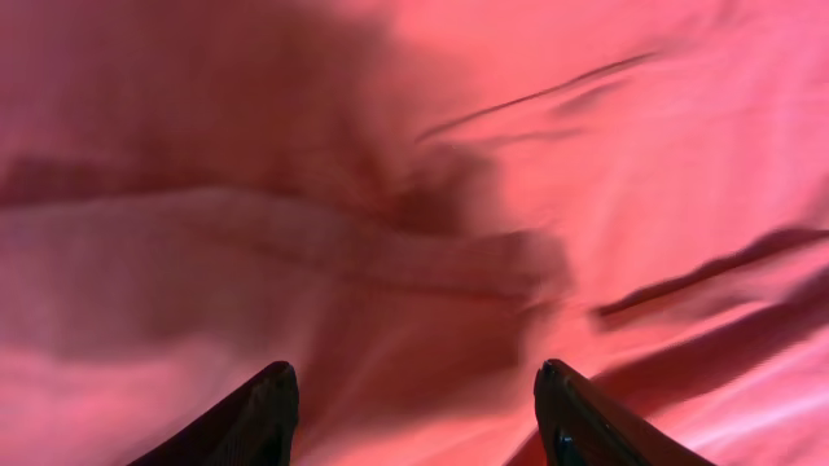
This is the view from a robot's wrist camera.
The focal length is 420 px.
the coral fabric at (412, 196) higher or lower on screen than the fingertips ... higher
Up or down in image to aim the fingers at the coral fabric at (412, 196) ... up
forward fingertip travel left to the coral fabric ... 7.1 cm
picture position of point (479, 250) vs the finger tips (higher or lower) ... higher
